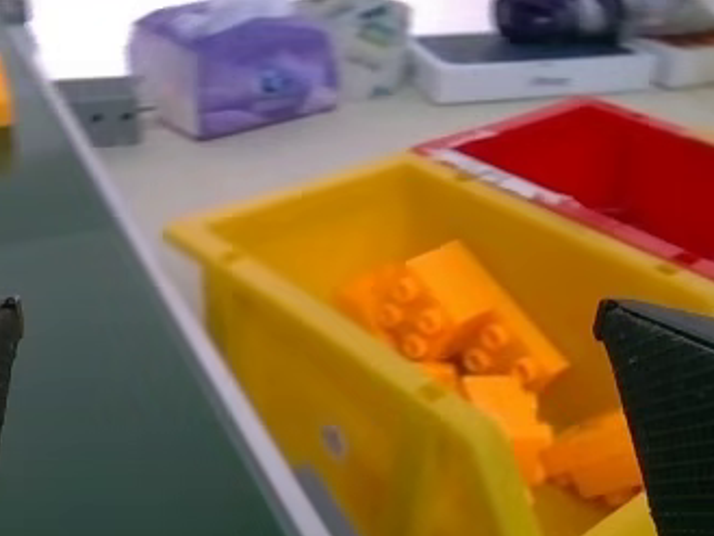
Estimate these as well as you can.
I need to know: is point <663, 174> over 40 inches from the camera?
no
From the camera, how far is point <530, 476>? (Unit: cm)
approximately 27.6 centimetres
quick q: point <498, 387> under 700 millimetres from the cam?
yes
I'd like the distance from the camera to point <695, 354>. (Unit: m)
approximately 0.089 metres
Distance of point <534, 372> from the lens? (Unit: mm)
approximately 315 millimetres
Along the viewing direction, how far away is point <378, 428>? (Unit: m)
approximately 0.233 metres
